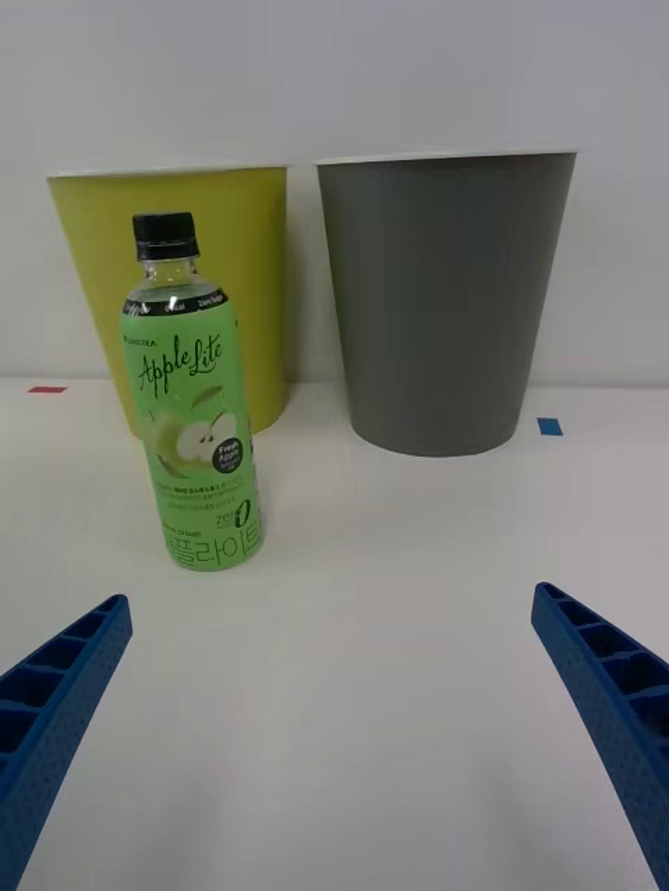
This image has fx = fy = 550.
<question>Give the depth of the translucent green plastic bottle located at (191,407) relative to the camera. I need it in cm. Number only.</question>
<answer>29.1</answer>
<question>which one is more distant the light green bin located at (262,279) or the gray bin located at (443,300)</question>
<answer>light green bin</answer>
<question>is the gray bin located at (443,300) thinner than 30 centimeters across
Reply YES or NO.</question>
<answer>YES</answer>
